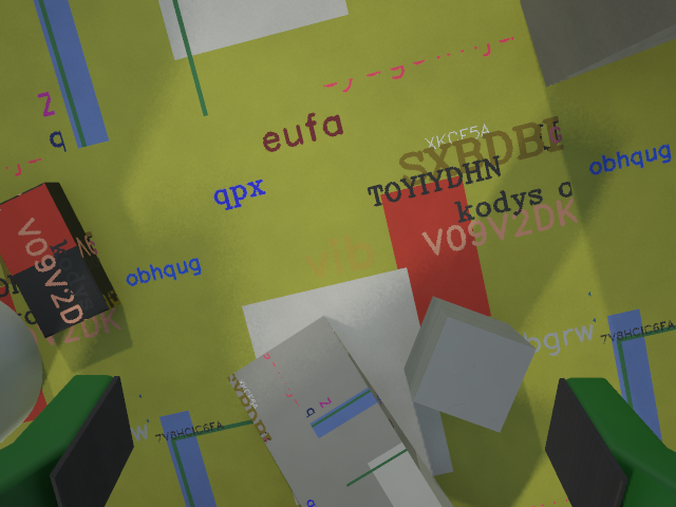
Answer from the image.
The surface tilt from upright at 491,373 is 90°.
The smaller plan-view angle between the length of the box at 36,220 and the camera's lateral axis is 66°.
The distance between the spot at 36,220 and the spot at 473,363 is 18 cm.
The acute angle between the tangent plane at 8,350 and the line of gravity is 5°.
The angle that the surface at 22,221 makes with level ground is 0°.
